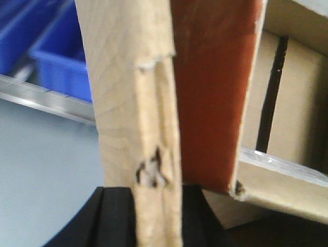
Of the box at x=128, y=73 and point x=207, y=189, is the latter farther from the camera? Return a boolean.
true

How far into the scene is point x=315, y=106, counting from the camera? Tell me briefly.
Roughly 0.381 meters from the viewpoint.

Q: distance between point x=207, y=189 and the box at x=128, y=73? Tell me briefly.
Estimated: 0.065 meters.

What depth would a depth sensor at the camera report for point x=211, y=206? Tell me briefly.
0.251 meters or so.

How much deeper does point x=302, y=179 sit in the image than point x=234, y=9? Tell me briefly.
by 0.068 meters

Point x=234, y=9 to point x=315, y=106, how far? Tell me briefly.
Best guess: 0.306 meters.

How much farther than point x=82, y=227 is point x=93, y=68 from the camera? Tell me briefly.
0.101 meters.

